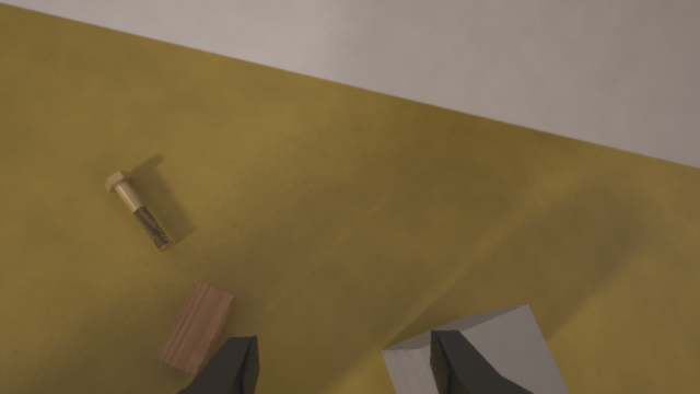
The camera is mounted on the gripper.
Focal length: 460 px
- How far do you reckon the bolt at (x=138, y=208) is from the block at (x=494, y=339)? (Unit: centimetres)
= 25
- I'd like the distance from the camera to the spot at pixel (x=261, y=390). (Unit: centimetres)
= 31
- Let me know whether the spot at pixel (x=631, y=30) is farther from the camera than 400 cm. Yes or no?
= no
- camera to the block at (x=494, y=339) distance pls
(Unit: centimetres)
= 26
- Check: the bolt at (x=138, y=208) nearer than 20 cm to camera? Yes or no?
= no
